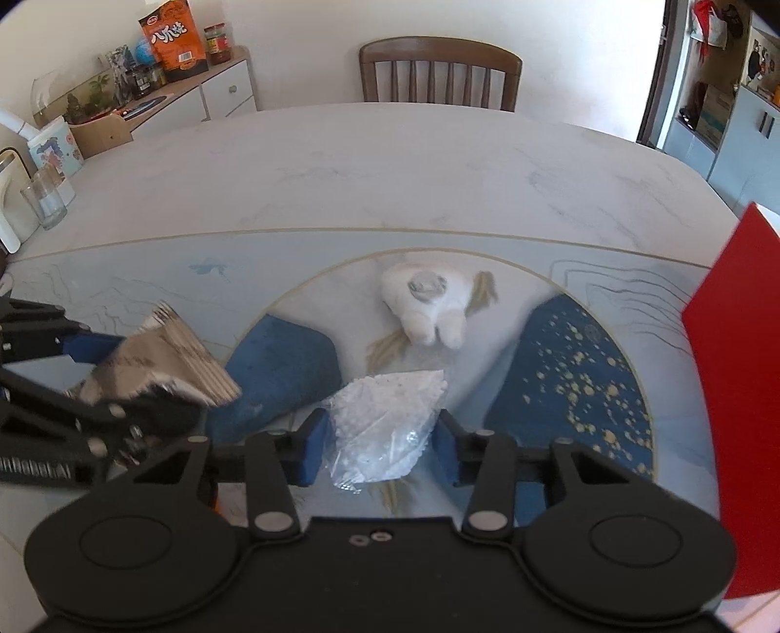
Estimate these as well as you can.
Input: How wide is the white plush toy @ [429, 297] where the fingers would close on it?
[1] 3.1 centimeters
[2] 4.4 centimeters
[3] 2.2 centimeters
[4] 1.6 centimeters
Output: 2
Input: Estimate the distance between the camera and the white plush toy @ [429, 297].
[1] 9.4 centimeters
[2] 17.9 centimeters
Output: 2
